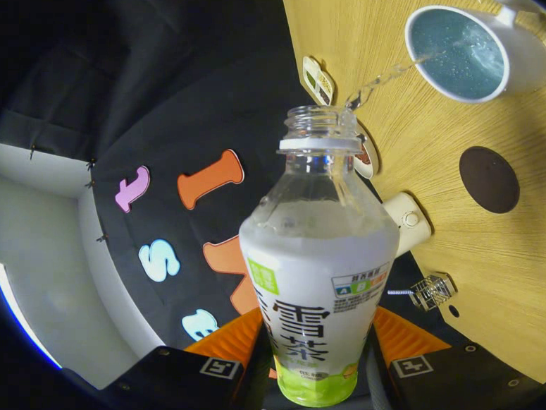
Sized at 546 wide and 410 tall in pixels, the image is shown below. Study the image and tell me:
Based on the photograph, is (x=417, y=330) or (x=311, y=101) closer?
(x=417, y=330)

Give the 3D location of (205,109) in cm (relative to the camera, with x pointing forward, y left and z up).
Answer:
(98.8, 34.2, 51.1)

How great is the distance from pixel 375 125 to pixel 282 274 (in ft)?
1.59

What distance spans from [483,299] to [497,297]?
0.07 metres

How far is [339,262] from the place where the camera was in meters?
0.07

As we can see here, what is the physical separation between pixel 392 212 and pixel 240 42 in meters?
1.17

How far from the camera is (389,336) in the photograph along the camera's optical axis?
8.6cm

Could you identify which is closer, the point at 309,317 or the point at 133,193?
the point at 309,317

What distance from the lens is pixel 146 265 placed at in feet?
3.35

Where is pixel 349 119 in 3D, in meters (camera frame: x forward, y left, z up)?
(0.080, -0.028, 0.038)

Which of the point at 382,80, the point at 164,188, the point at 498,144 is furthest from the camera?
the point at 164,188

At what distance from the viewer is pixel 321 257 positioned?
6.6 centimetres

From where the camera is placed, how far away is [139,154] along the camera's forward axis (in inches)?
43.17

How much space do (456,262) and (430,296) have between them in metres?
0.14

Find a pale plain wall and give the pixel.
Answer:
[37,241]

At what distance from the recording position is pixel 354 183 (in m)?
0.08

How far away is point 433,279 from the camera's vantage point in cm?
45.1

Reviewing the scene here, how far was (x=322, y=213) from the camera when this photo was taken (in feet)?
0.24
